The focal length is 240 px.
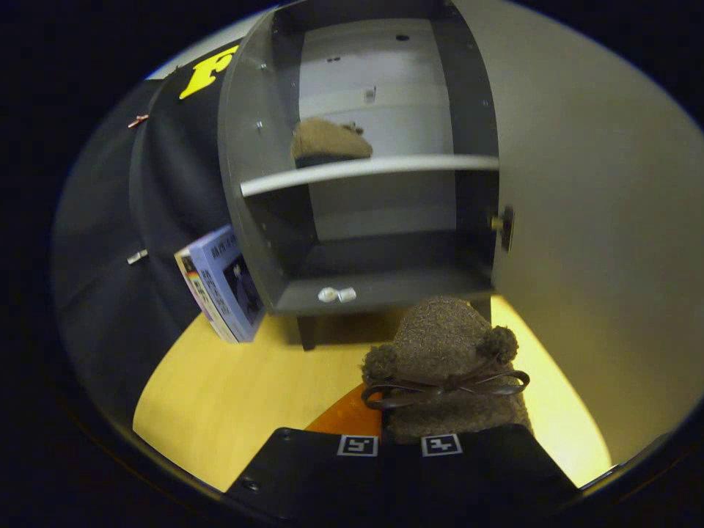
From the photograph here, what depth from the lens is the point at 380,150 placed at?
48.4cm

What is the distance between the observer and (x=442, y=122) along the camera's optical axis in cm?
42.3

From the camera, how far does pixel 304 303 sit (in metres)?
0.345

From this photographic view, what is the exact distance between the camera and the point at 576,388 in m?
0.119

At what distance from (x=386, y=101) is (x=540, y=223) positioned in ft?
1.495

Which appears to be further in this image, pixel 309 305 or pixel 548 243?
pixel 309 305

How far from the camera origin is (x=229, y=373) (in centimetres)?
37.3

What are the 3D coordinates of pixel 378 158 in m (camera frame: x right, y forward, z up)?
(0.048, 0.495, 0.273)

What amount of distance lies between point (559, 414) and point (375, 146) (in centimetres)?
66.5

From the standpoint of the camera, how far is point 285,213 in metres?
0.428

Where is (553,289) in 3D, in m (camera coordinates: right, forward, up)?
(0.196, 0.175, -0.027)

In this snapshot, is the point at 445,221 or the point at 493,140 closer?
the point at 493,140

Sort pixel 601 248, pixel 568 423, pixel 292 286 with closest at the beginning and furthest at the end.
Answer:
pixel 601 248 < pixel 568 423 < pixel 292 286

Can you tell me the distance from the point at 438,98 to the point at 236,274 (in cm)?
61.5

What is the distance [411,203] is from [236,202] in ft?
1.304

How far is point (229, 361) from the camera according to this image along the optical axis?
0.406 m

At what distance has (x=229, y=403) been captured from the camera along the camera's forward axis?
30.4cm

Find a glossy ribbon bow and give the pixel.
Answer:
[440, 387]
